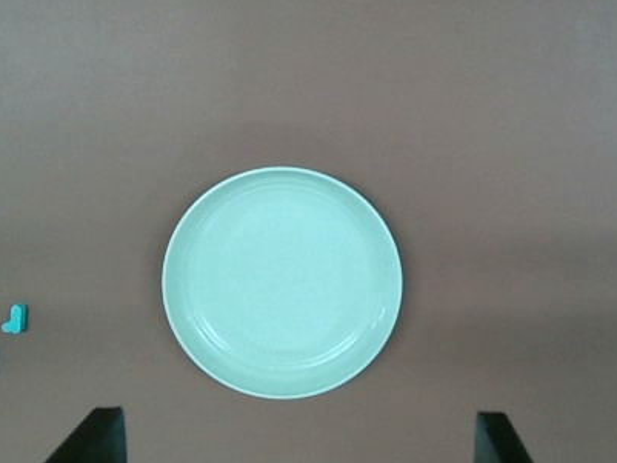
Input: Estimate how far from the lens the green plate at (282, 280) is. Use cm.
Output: 51.9 centimeters.
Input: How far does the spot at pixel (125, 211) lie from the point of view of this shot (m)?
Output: Maybe 0.518 meters.
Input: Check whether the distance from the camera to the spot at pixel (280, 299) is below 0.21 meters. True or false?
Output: false
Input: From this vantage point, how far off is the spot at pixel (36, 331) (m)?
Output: Close to 0.542 meters.
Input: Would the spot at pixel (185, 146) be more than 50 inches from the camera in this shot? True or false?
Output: false
